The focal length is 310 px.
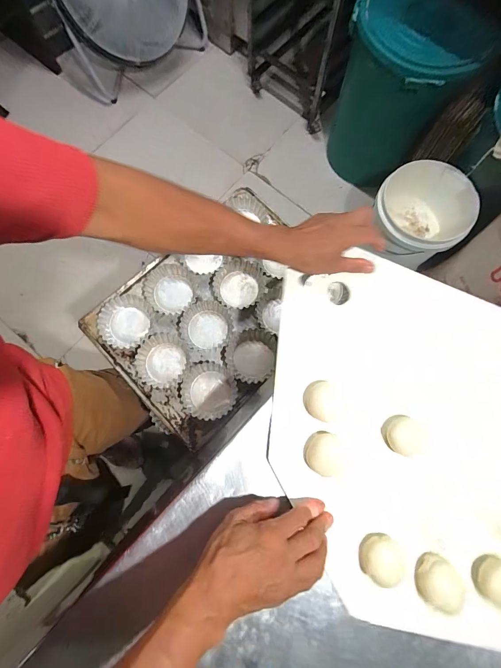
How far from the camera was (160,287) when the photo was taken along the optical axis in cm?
62.0

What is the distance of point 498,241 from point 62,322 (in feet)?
5.078

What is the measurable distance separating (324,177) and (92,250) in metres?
1.082

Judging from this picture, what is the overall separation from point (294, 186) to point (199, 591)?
1.526m

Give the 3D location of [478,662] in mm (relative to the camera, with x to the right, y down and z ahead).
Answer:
(269, 388, 368)

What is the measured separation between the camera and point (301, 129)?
1493mm

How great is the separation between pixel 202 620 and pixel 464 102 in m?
1.453

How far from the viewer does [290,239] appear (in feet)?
1.328

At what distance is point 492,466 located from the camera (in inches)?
16.81

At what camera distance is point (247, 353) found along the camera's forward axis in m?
0.590

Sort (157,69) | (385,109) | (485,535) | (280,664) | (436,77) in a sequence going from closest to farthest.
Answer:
(280,664) → (485,535) → (436,77) → (385,109) → (157,69)

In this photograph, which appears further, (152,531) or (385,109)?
(385,109)

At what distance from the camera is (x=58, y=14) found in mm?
1283

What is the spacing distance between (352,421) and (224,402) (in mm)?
223

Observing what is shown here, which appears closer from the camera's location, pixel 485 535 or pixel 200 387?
pixel 485 535

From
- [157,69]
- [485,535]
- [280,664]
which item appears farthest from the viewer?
[157,69]

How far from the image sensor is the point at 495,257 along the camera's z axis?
3.085 feet

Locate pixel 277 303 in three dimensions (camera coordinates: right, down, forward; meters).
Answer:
(0.053, -0.060, 0.618)

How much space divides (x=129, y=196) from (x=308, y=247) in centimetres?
22.5

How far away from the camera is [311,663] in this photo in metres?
0.351

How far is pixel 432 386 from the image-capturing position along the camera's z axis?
1.556ft

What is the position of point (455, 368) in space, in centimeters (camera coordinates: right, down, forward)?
(30.6, 5.1, 46.6)

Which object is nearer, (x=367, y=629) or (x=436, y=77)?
(x=367, y=629)
